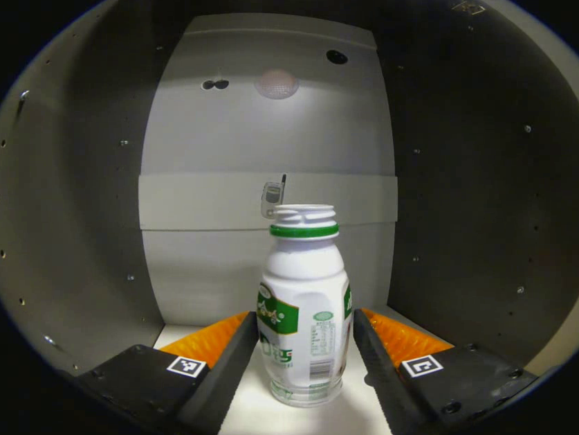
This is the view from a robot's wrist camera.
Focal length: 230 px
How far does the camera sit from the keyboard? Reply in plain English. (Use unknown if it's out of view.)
unknown
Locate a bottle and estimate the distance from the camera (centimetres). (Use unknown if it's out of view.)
[304, 309], 10.7 centimetres
